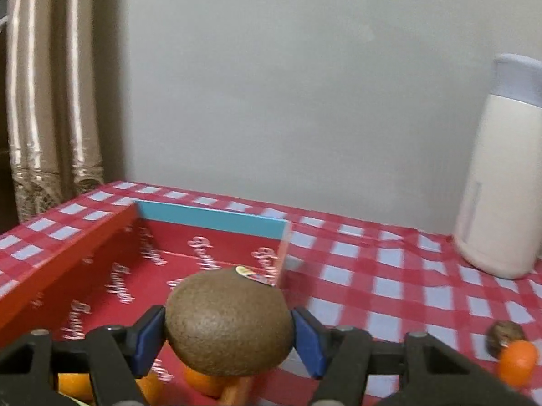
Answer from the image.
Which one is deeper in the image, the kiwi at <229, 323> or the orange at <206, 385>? The orange
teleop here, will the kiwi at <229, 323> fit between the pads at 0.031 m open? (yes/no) No
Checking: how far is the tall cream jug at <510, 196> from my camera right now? 28.2 cm
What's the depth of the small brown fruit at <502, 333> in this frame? 20.7 cm
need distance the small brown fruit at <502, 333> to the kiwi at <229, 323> 25.3 cm
